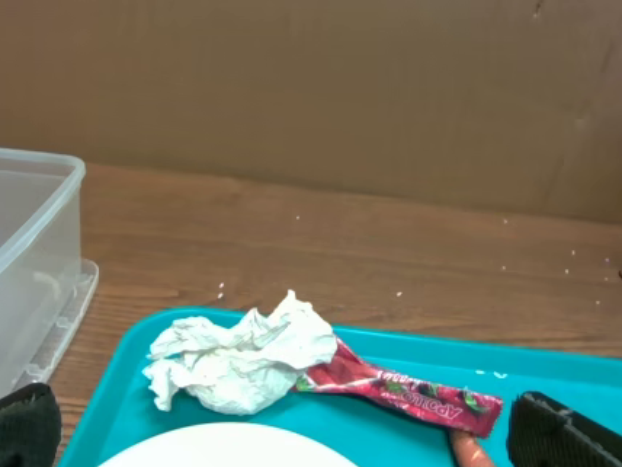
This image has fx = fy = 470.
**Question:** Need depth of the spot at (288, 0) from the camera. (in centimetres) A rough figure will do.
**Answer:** 52 centimetres.

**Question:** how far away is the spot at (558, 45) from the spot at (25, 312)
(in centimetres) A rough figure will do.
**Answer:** 59 centimetres.

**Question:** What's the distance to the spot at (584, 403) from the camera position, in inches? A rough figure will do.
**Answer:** 14 inches.

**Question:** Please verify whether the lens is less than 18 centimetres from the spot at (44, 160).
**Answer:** No.

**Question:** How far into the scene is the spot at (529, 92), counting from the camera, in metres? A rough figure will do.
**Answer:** 0.57 metres.

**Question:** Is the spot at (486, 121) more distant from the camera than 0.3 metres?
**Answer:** Yes.

